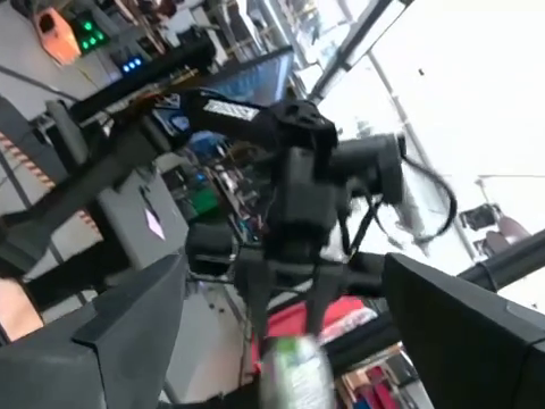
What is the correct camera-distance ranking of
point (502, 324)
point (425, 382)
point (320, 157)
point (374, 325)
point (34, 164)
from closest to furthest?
point (502, 324) < point (425, 382) < point (320, 157) < point (374, 325) < point (34, 164)

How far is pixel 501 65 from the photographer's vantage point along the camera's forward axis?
102.56 inches

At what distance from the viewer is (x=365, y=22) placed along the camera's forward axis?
231.5 centimetres

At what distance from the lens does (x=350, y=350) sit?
19.55 inches

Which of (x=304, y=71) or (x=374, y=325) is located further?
(x=304, y=71)

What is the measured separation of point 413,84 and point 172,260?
3874mm

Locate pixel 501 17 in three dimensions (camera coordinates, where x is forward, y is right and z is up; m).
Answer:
(2.428, 1.443, 1.183)

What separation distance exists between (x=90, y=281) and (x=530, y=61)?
2.77m

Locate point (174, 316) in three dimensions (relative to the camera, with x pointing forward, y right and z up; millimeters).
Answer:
(94, -26, -29)

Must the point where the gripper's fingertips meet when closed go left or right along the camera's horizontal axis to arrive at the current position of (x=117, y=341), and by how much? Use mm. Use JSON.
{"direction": "left", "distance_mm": 29}

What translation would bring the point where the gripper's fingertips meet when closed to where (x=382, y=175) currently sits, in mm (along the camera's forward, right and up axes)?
(242, 99, 47)

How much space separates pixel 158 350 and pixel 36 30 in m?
4.57

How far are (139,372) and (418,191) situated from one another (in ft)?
13.16

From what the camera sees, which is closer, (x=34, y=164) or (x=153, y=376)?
(x=153, y=376)

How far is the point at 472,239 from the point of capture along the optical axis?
3.70 meters

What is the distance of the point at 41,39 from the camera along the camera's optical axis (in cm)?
350.9

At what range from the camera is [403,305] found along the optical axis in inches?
3.75

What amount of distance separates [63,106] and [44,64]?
318.0 cm

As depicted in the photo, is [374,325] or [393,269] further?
[374,325]

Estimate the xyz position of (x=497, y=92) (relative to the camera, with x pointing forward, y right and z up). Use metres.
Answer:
(2.748, 1.611, 0.803)

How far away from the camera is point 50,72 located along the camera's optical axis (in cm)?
339.1

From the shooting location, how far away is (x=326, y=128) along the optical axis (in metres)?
0.38

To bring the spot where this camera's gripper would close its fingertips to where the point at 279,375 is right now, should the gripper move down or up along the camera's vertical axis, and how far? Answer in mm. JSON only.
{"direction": "down", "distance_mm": 91}

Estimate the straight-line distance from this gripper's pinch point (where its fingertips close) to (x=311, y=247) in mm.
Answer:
217

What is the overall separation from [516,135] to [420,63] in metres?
1.03

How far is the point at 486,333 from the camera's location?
68 millimetres

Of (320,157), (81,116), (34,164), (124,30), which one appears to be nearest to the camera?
(320,157)
